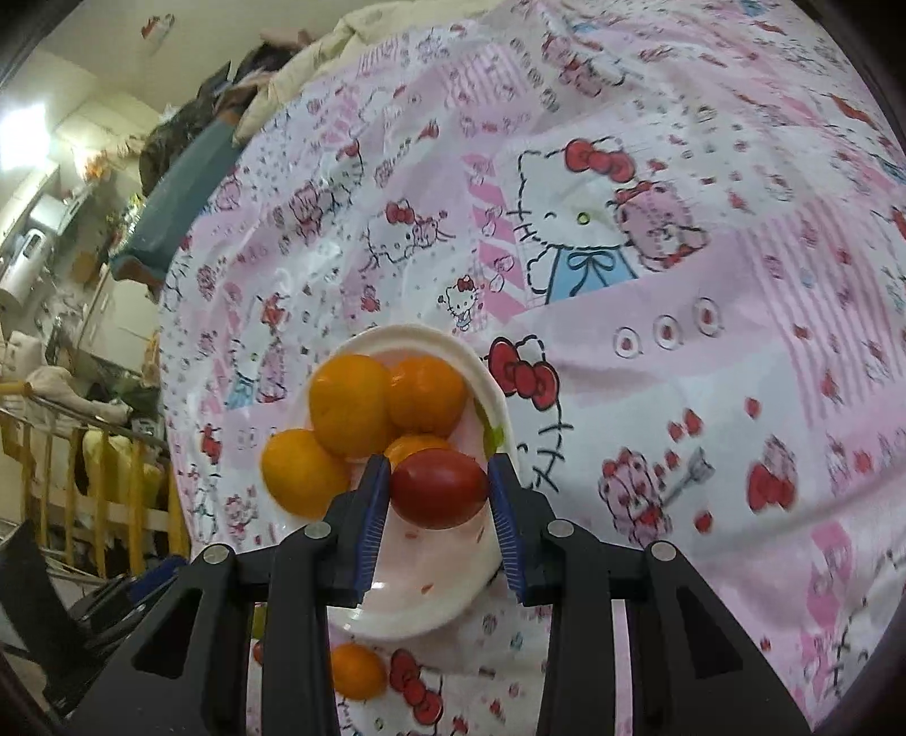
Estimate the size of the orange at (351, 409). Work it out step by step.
Real size ≈ 6.3 cm
Opposite edges: (343, 355), (358, 457)
Size in the image = √((358 − 343)² + (457 − 355)²) = 103 px
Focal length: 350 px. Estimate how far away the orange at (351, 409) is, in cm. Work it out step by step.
Depth = focal length × real size ÷ size in the image = 350 × 6.3 ÷ 103 = 21.4 cm
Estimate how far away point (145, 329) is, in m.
1.770
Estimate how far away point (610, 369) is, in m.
0.153
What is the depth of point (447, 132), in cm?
24.8
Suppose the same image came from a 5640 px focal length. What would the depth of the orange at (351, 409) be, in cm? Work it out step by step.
Depth = focal length × real size ÷ size in the image = 5640 × 6.3 ÷ 103 = 345.0 cm
